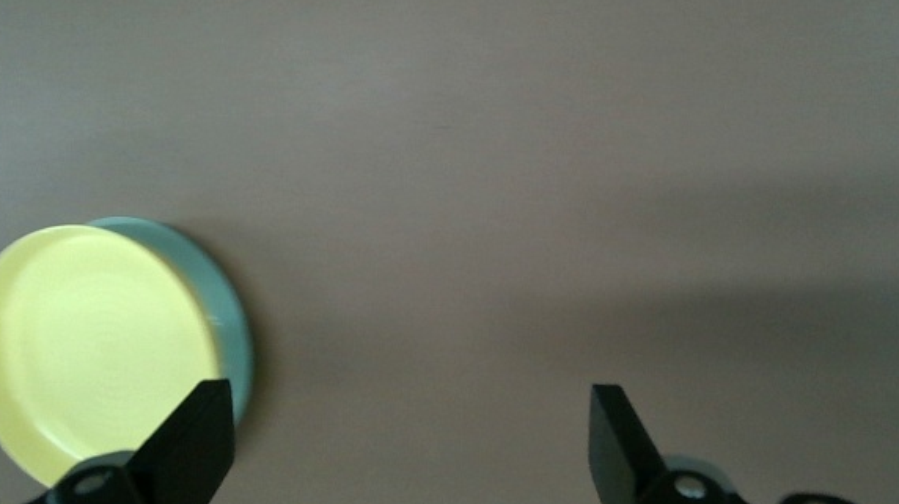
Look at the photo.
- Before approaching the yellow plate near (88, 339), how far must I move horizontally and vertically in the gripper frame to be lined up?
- Left 0.239 meters, down 0.079 meters
